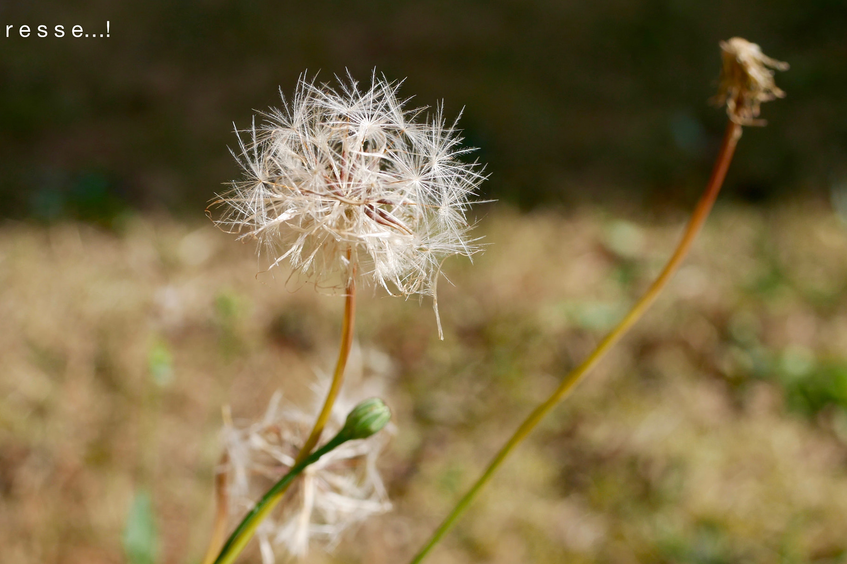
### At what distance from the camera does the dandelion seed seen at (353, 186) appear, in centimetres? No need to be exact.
16 cm from the camera.

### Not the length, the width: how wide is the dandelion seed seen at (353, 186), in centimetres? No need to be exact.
Something like 4 cm.

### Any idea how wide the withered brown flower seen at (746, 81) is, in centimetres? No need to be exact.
The withered brown flower seen at (746, 81): about 1 cm.

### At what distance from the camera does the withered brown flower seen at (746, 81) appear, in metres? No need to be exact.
I'd say 0.18 m.

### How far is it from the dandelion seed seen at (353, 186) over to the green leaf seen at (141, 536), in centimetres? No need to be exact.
About 15 cm.

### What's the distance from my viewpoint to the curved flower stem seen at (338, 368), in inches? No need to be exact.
Roughly 6 in from the viewpoint.

